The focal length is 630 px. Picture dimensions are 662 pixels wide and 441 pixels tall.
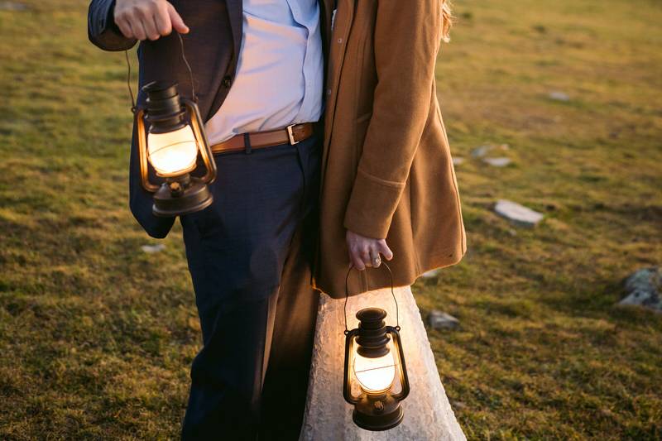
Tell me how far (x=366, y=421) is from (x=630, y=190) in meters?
6.13

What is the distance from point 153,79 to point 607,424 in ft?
9.49

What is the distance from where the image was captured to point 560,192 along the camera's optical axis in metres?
7.09

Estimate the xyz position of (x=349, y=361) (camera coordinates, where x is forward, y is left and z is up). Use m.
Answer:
(2.19, -0.06, -0.49)

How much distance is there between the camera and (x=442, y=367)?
3840 millimetres

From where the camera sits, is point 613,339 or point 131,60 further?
point 131,60

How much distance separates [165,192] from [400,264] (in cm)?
95

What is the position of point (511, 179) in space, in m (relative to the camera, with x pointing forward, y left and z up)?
(7.40, -2.12, 0.48)

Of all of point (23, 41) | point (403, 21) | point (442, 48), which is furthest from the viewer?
point (442, 48)

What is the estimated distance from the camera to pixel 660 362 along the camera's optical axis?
400 cm

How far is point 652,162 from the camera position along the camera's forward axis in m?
8.32

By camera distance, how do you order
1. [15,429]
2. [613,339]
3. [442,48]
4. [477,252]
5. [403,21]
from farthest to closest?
[442,48] → [477,252] → [613,339] → [15,429] → [403,21]

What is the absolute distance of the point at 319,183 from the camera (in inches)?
93.5

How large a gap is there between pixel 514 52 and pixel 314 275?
13.7 m

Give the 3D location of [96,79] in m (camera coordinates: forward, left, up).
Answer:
(9.79, 3.63, 2.18)

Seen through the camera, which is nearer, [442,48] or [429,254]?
[429,254]

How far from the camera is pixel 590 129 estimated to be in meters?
9.79

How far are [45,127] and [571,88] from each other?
369 inches

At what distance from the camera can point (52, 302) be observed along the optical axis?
4.04 meters

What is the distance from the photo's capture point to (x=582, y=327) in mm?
4363

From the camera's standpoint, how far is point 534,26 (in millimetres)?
17797

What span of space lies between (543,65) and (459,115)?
4954 mm
